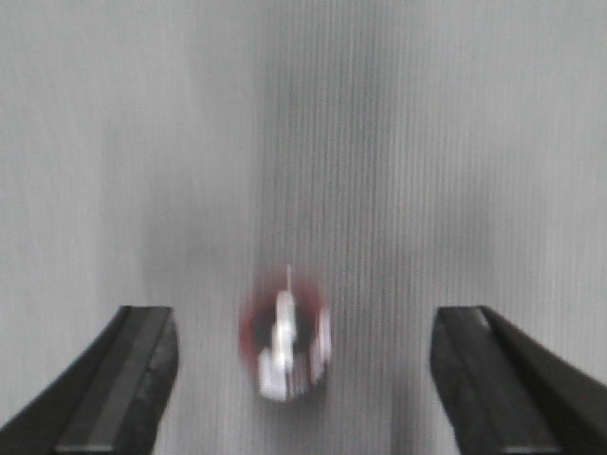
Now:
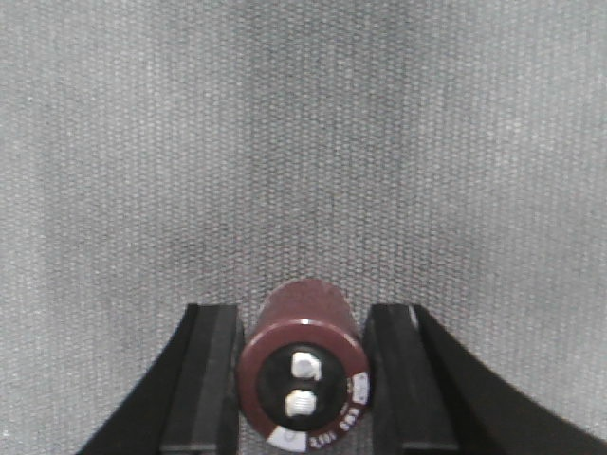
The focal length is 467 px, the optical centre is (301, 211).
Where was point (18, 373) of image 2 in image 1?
[74, 345]
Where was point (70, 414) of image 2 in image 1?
hidden
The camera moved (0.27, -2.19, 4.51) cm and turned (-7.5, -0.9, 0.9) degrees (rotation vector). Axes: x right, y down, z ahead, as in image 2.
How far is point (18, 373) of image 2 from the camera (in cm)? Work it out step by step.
Same point in image 1: (74, 345)
Lens distortion: small
With the camera's turn undone = (74, 345) rotated by (7.5, 0.9, -0.9) degrees = (91, 283)
Shift in y = 283 - 373 = -90 px
Pixels from centre = 283 - 211 = 72 px
Depth = (focal length * move down - pixels from centre * move ahead) / shift = (467 * (-2.19) - 72 * 4.51) / (-90) = (-1022.73 - 324.72) / (-90) = -1347.45 / (-90) = 15.0 cm
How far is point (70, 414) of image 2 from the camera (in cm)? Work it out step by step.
Same point in image 1: hidden, so can't triangulate
Depth by eye ≈ 15.1 cm
